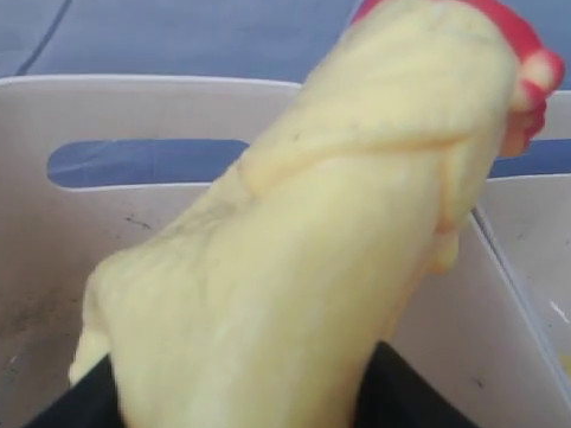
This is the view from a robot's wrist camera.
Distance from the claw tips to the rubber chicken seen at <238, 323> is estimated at 45 millimeters.
